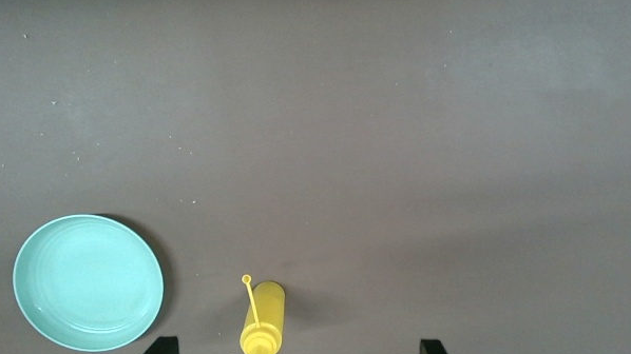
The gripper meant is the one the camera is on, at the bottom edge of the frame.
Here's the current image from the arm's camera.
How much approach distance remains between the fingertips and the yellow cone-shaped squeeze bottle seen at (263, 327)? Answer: 11.4 inches
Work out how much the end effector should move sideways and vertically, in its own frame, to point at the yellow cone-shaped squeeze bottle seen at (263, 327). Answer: left by 2.5 inches, down by 4.7 inches
